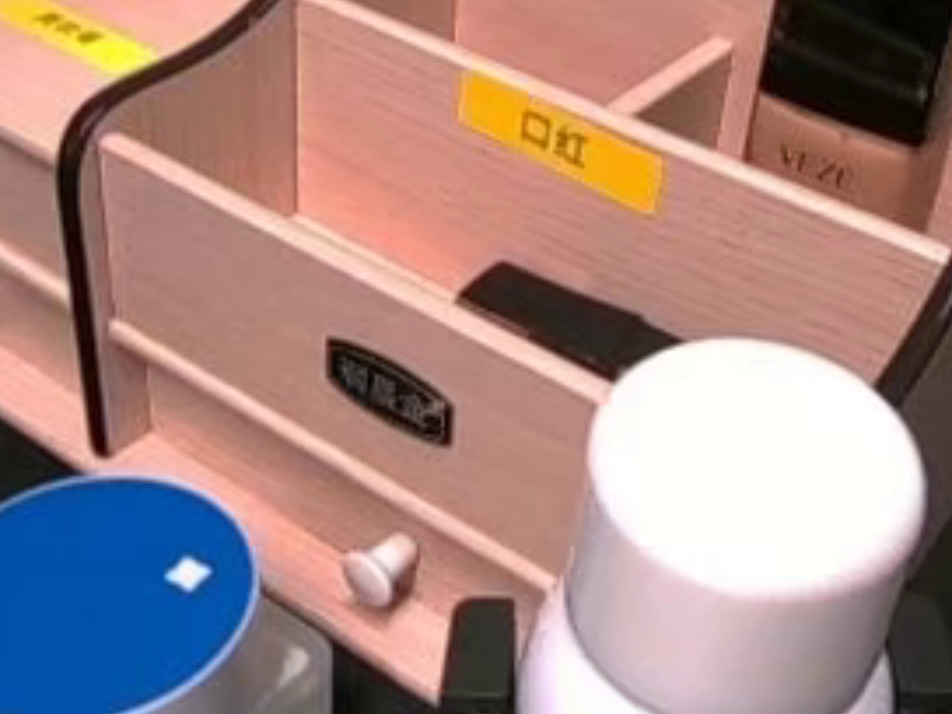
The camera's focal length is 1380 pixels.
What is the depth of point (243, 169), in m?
0.32
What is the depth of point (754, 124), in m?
0.29
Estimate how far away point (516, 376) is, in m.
0.23
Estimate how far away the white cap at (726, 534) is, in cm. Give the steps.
Real size ≈ 3.0 cm
Edges: (587, 511), (905, 564)
Apparent size = √((905 - 587)² + (564 - 511)²) = 322 px
Depth = focal length · real size / apparent size = 1380 · 3.0 / 322 = 12.9 cm
